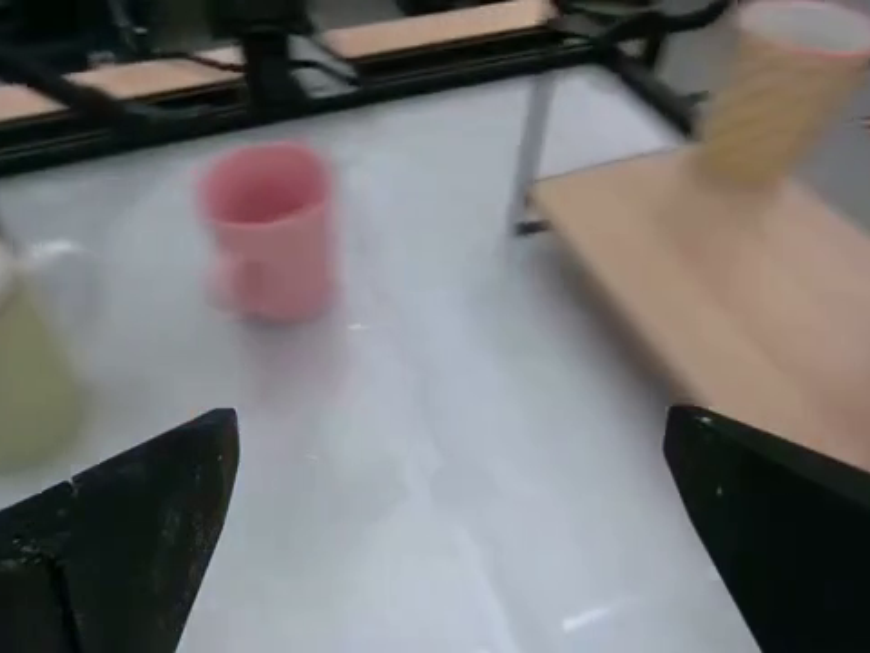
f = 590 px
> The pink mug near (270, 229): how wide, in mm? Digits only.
70
